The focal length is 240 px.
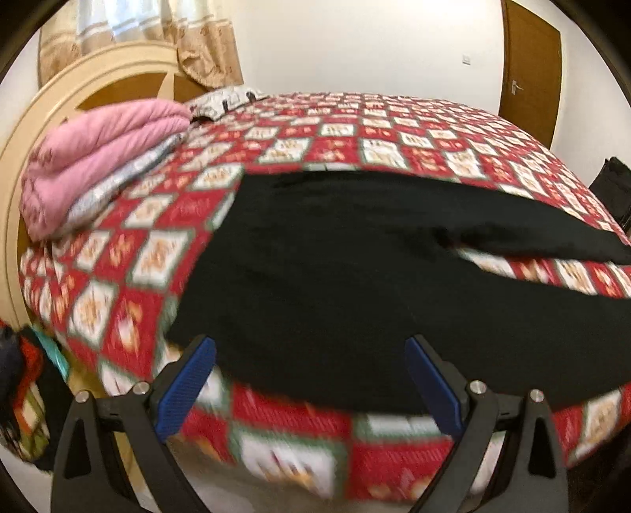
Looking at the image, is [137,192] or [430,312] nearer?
[430,312]

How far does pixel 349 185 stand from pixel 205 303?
222mm

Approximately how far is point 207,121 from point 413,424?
1.048 metres

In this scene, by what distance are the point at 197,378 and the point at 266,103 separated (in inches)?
47.02

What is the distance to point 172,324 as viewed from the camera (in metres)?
0.189

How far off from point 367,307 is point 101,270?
356 millimetres

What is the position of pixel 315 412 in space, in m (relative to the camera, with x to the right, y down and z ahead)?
(0.005, 0.102, 0.152)

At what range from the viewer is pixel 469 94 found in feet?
4.660

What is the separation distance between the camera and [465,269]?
0.192 meters

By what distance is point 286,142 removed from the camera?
1.536 feet

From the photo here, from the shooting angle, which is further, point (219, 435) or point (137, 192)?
point (137, 192)

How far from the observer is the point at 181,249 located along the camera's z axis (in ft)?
0.837

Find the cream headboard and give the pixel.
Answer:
(99,75)

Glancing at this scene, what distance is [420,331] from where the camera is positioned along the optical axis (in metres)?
0.165

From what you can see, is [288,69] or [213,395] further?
[288,69]

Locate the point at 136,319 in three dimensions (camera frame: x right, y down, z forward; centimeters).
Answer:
(-18.6, 5.4, 20.9)

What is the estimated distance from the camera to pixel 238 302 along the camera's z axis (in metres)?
0.197

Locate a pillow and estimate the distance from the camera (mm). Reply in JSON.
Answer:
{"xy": [225, 99], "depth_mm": 828}

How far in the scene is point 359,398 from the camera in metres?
0.148

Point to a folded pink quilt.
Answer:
[95,158]

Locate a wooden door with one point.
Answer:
(531, 67)
